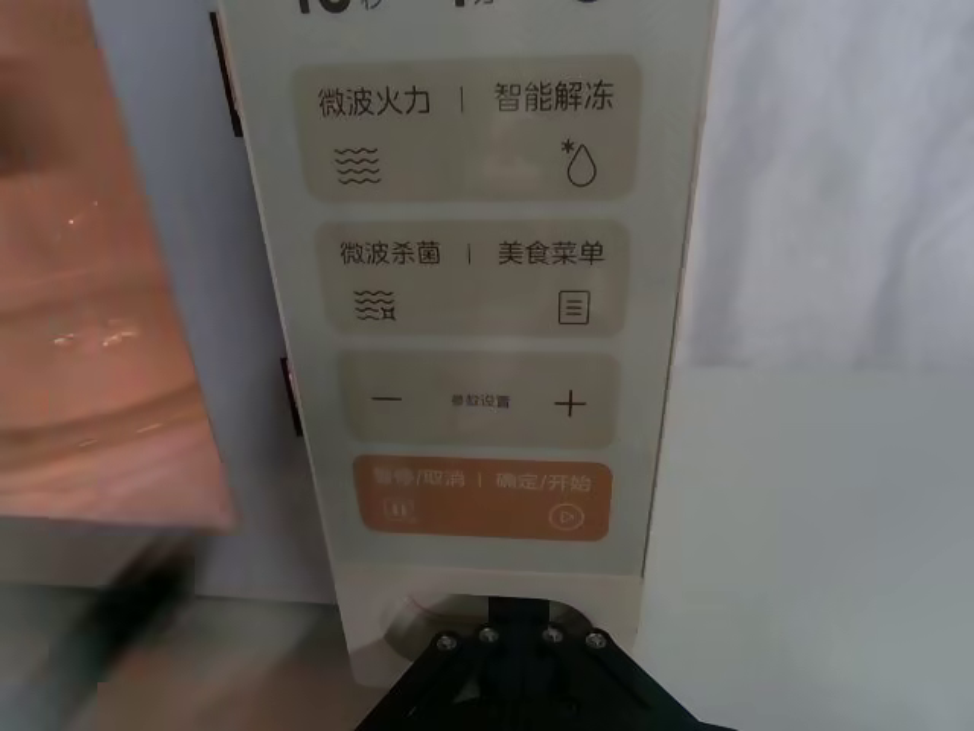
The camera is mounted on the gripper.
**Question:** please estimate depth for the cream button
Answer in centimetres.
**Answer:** 16 cm

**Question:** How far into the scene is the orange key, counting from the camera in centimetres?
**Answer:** 14 cm

